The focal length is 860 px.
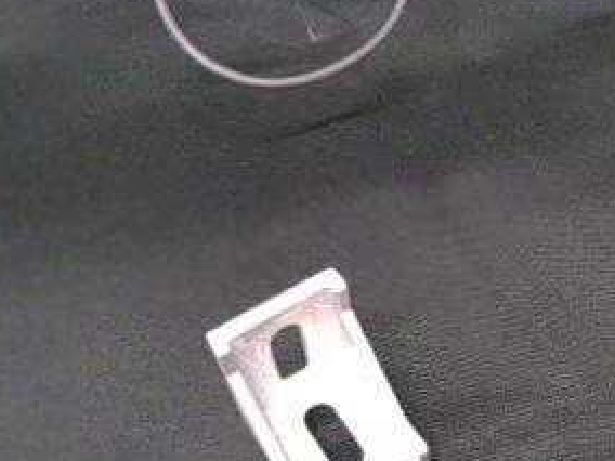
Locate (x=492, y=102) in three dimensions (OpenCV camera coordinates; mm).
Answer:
(65, -45, 300)

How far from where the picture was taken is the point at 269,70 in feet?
1.074

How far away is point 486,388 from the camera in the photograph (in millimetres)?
227

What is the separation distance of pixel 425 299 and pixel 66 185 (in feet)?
0.439

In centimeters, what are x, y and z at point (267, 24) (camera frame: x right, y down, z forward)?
(-1.5, -8.1, 34.5)

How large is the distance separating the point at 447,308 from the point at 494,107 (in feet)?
0.289

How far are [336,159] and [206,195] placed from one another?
4.5cm

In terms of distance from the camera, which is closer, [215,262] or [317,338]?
[317,338]

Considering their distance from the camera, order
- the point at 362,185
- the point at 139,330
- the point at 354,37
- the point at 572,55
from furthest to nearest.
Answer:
the point at 354,37 > the point at 572,55 > the point at 362,185 > the point at 139,330

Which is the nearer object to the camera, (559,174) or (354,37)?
(559,174)

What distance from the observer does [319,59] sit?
1.073ft

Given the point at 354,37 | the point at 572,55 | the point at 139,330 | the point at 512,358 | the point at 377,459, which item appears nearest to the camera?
the point at 377,459

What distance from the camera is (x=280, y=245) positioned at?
0.270 meters

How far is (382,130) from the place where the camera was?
29.8cm

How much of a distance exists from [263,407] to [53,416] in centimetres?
6.6

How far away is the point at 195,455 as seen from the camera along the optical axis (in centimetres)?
22.6

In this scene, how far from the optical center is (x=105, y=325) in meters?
0.259

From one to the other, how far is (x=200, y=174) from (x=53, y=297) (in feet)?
0.211

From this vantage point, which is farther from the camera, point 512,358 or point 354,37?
point 354,37

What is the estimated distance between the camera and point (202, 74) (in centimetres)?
33.1

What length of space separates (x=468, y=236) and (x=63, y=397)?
0.129 meters

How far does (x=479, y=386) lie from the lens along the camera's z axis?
0.746 ft

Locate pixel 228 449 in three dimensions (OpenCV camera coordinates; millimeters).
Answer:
(-21, 58, 226)
